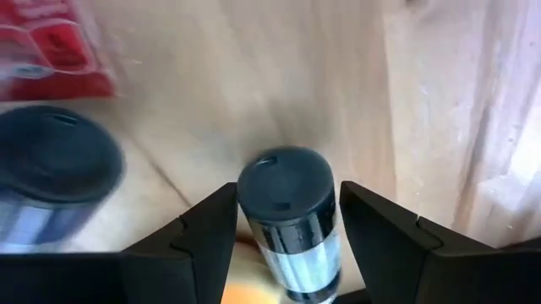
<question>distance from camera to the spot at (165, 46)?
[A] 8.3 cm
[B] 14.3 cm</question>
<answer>A</answer>
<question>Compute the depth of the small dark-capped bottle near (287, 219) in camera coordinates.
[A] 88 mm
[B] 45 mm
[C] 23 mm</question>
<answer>A</answer>
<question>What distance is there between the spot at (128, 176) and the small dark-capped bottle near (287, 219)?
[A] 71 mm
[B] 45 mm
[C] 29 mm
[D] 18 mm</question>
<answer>A</answer>
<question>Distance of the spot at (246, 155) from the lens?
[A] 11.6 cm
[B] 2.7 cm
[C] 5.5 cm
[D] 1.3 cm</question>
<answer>A</answer>
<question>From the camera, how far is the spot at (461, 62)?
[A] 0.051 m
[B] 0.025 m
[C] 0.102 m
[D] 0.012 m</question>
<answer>C</answer>
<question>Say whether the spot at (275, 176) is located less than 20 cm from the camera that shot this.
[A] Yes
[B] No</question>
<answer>A</answer>
